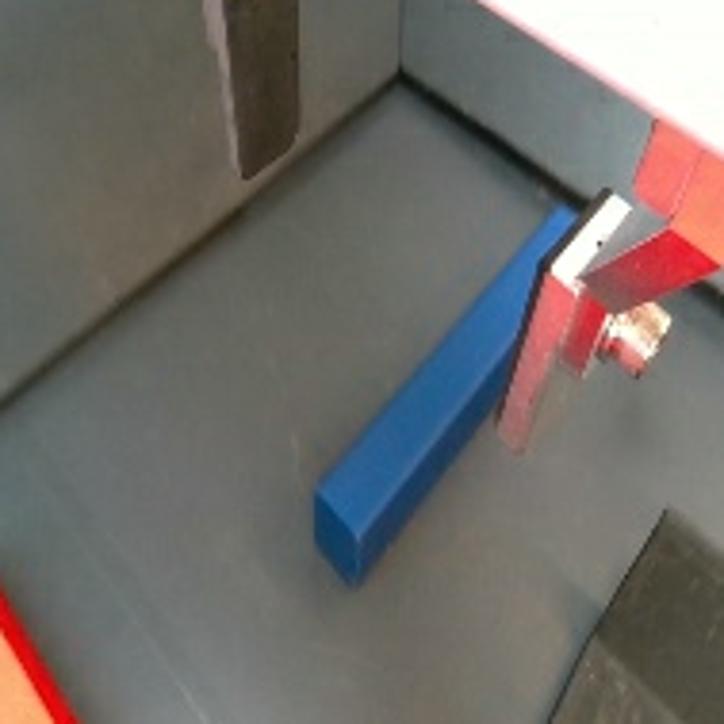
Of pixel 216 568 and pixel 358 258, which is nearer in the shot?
pixel 216 568

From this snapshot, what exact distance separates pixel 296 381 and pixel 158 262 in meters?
0.08

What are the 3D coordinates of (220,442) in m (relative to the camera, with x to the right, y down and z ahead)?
(-0.056, 0.024, 0.235)

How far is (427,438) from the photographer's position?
20.4 centimetres

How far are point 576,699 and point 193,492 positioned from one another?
144 mm

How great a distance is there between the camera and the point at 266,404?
246mm

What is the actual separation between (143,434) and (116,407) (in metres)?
0.02

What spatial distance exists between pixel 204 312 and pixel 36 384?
0.07m

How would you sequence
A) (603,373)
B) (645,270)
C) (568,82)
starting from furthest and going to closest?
1. (568,82)
2. (603,373)
3. (645,270)

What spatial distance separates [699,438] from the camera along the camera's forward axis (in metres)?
0.25

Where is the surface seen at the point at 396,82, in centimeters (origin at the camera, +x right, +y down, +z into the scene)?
(2.0, -12.4, 35.7)

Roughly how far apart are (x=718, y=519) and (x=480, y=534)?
0.310ft

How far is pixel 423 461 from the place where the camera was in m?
0.20

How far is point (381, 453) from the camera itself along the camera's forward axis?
0.20m

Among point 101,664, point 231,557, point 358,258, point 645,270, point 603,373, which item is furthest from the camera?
point 358,258

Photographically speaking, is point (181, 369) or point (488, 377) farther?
point (181, 369)

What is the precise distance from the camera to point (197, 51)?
274 millimetres

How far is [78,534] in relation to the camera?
21.3 centimetres

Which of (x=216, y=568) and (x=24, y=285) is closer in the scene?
(x=216, y=568)

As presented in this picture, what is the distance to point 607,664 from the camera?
19.8 cm

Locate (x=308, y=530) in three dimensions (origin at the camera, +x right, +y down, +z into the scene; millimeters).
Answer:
(-20, 47, 220)

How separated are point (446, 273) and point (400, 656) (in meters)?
0.14

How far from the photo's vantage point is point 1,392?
9.00 inches
